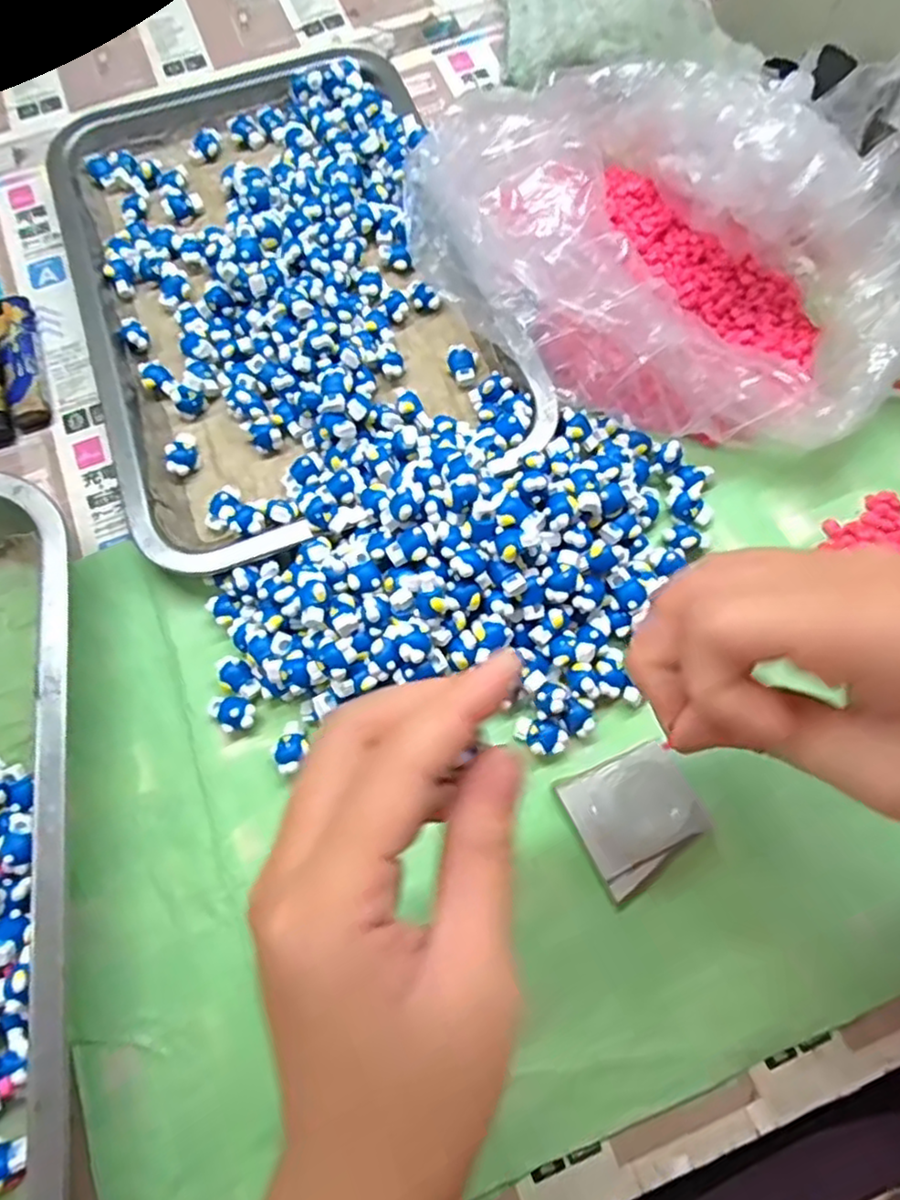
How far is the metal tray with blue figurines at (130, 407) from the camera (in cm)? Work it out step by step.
Endpoints: (158, 93), (307, 540)
True size ≈ 25.4 cm
Apparent size = √((307 - 158)² + (540 - 93)²) = 471 px
Focal length ≈ 680 px
Distance = focal length · true size / apparent size = 680 · 25.4 / 471 = 36.7 cm
